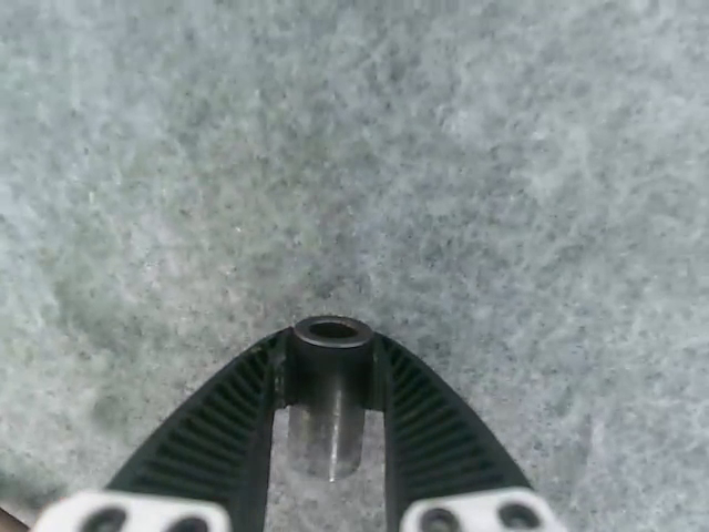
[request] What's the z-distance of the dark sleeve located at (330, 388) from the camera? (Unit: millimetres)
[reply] Approximately 111mm.
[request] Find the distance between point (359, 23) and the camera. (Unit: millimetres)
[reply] Roughly 121mm from the viewpoint.
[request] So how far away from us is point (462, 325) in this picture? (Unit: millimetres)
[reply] It's roughly 128mm from the lens.
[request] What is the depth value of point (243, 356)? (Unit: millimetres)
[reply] I'd estimate 111mm.
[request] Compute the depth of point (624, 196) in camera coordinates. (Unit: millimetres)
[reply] It's roughly 121mm from the lens.
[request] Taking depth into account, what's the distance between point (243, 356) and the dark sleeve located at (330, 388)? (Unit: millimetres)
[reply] Straight line: 21mm.
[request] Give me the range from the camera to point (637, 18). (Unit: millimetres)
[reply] 115mm, roughly.
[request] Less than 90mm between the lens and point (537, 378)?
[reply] no
